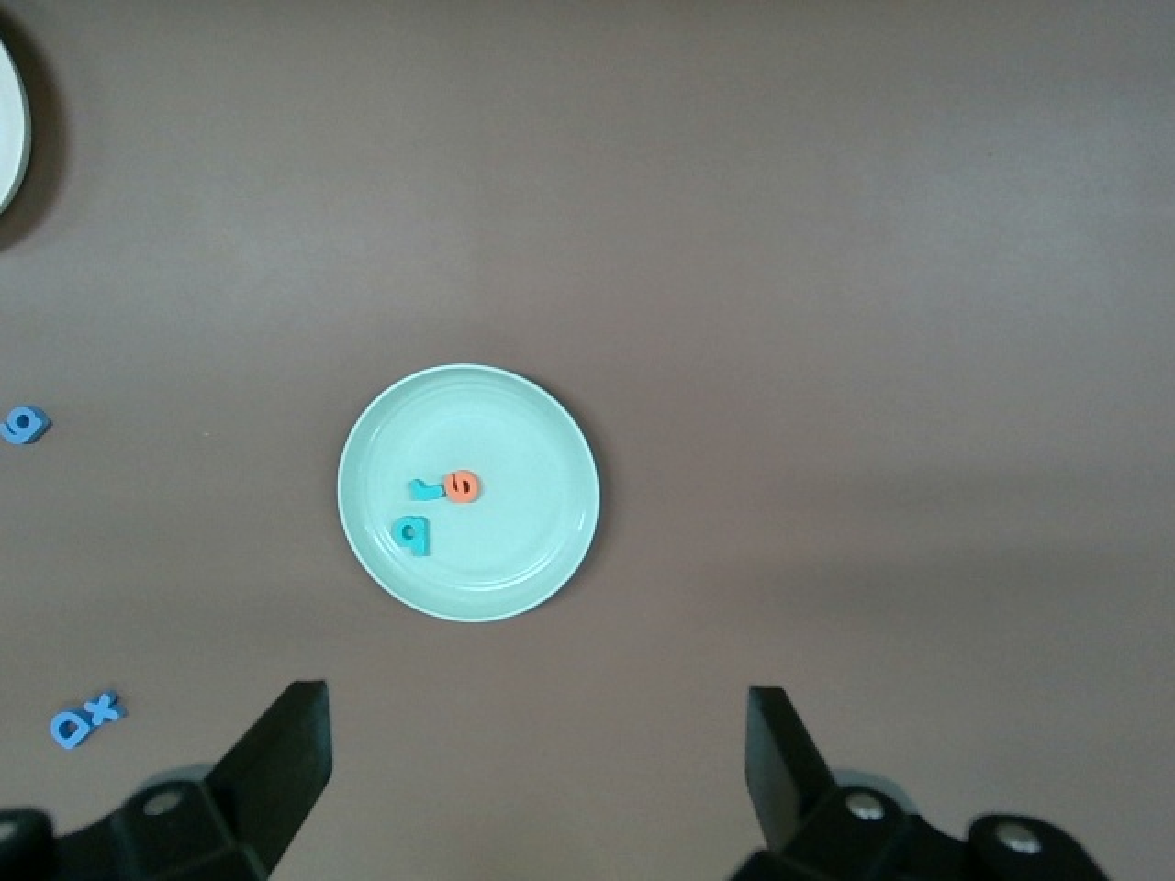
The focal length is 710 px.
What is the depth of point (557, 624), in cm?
57.2
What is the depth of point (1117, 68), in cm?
49.5
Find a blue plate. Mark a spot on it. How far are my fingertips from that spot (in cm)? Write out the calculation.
Where the fingertips would meet: pixel (545, 702), depth: about 16.4 cm
Blue plate: pixel (503, 549), depth: about 56.0 cm
Ahead = object depth - fingertip depth = 56.0 - 16.4 = 39.6 cm
Right of the fingertips: about -5.9 cm
Down from the fingertips: about 2.4 cm
Distance = sqrt(ahead^2 + right^2 + down^2) = sqrt(39.6^2 + (-5.9)^2 + 2.4^2) = 40.1 cm
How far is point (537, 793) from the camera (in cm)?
59.5
